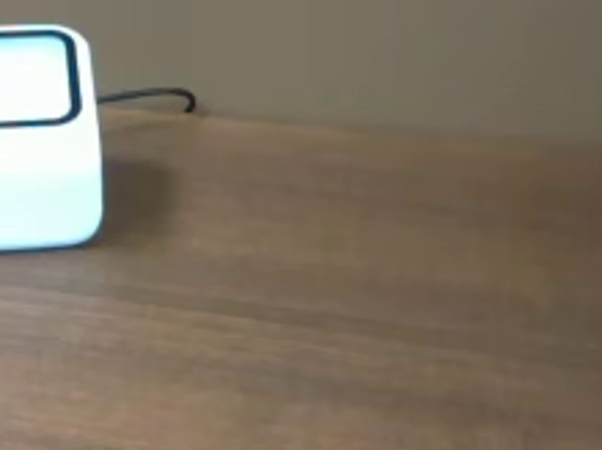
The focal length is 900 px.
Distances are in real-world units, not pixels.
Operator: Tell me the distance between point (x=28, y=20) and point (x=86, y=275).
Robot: around 25.0 centimeters
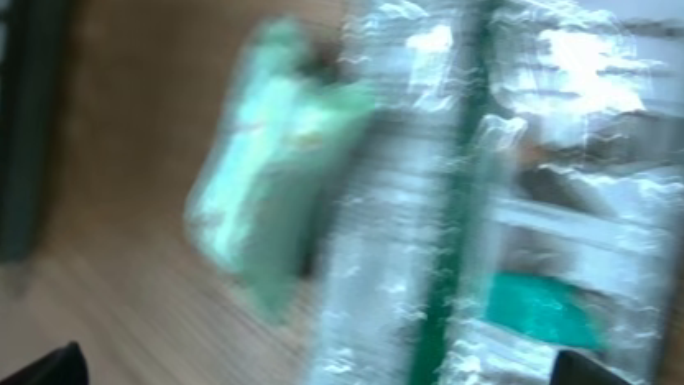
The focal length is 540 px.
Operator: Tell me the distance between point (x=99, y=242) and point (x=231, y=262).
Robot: around 18.2 centimeters
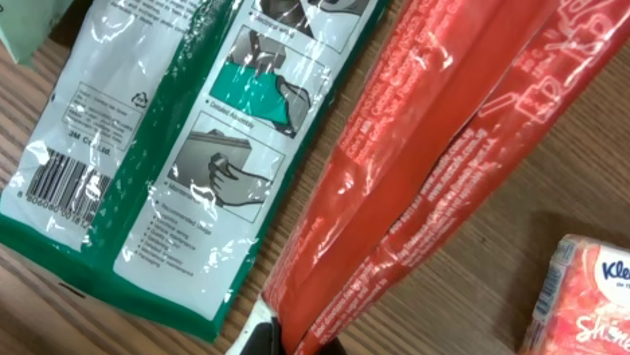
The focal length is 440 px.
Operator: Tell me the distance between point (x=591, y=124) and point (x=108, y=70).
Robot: around 25.1 centimeters
